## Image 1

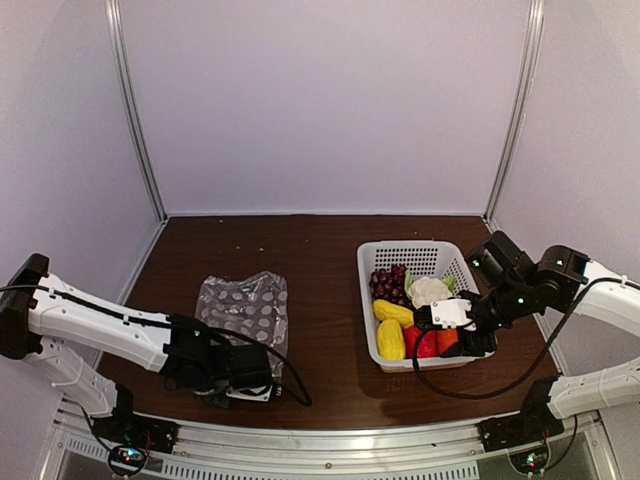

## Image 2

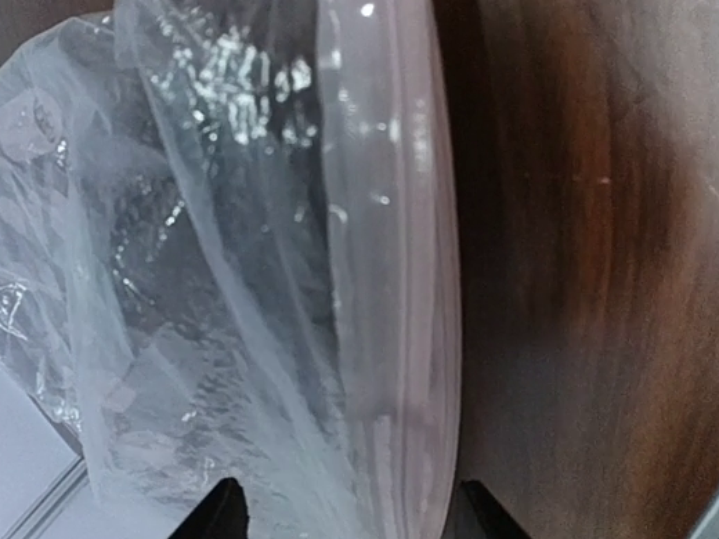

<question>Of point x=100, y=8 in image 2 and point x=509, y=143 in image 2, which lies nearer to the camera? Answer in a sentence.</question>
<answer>Point x=509, y=143 in image 2 is closest.</answer>
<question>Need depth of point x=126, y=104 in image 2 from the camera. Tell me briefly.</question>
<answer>Estimated at 10.0 cm.</answer>
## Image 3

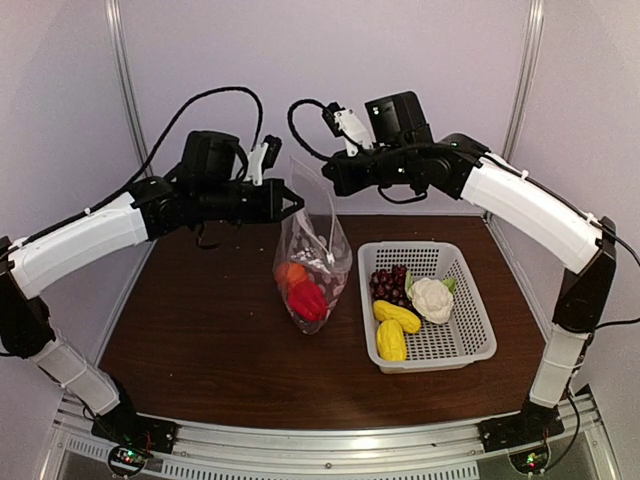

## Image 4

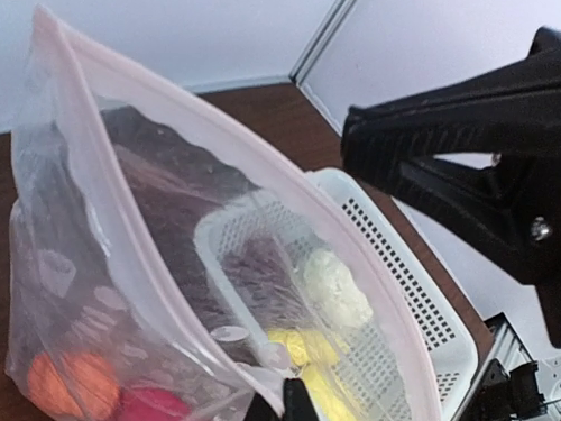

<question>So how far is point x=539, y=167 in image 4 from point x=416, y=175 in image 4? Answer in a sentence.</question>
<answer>I get 3.7 cm.</answer>
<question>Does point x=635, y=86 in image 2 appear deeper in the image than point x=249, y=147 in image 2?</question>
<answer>No</answer>
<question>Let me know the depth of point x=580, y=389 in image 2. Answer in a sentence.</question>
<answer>It's roughly 10.0 cm from the lens.</answer>
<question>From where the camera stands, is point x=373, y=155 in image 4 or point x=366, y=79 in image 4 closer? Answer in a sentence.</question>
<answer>Pretty sure it's point x=373, y=155 in image 4.</answer>
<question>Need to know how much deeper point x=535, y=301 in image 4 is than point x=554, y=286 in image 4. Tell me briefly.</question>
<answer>53.8 cm more distance.</answer>
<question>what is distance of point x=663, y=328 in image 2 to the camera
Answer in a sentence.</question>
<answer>I'd estimate 8.1 cm.</answer>
